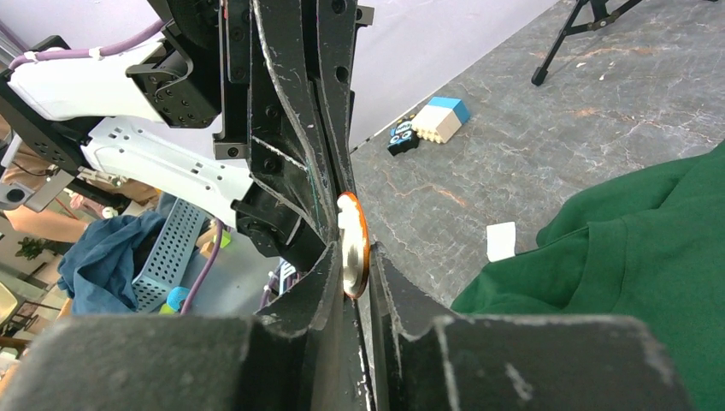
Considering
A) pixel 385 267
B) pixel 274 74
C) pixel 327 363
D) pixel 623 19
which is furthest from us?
pixel 623 19

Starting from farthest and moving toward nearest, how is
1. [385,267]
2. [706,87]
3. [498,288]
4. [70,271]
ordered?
[70,271], [706,87], [498,288], [385,267]

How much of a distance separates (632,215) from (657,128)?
5.35 inches

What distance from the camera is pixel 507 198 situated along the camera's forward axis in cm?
40.3

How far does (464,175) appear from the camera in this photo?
0.47 meters

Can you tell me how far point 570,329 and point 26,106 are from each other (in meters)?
0.51

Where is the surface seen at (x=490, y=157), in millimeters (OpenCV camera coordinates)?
(162, -62, 460)

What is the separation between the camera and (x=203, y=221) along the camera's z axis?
0.87m

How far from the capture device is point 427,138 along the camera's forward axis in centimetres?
56.2

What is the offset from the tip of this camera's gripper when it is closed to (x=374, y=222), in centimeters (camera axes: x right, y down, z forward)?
(2.2, 0.5, 37.4)

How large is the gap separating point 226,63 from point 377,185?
0.40m

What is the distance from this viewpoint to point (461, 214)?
431mm

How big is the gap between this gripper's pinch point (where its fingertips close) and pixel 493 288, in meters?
0.19

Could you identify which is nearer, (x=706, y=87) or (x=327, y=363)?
(x=327, y=363)

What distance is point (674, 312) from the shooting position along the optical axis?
0.23 meters

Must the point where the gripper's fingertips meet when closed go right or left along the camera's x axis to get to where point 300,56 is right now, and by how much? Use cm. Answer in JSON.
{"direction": "left", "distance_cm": 2.6}

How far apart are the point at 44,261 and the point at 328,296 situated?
6507 millimetres

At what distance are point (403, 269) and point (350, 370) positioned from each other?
0.407ft

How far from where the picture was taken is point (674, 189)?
28.7 cm

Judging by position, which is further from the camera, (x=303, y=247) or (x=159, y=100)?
(x=303, y=247)

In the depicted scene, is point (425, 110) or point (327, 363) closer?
point (327, 363)

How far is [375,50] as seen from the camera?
0.67m

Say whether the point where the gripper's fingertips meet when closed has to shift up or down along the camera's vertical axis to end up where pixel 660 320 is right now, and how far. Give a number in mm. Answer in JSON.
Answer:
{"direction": "down", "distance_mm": 54}

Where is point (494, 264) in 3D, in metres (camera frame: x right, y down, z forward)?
(0.112, 0.048, 0.309)

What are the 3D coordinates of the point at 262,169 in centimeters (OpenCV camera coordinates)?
(-5.6, -2.1, 20.9)

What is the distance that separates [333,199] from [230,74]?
8.6cm

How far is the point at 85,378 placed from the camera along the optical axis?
31 mm
